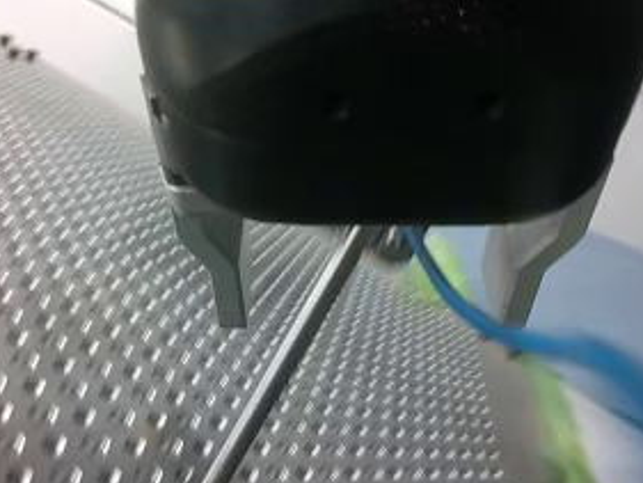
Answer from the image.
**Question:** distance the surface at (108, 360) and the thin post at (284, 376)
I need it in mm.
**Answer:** 98 mm

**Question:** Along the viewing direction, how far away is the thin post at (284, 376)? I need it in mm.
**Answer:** 212 mm

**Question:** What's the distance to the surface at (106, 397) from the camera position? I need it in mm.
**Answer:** 257 mm

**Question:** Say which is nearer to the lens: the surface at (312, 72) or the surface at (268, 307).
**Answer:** The surface at (312, 72)

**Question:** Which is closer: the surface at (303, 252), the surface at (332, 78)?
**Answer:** The surface at (332, 78)

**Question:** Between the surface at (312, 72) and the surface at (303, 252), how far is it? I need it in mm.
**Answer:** 479 mm

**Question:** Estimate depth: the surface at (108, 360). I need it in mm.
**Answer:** 275 mm

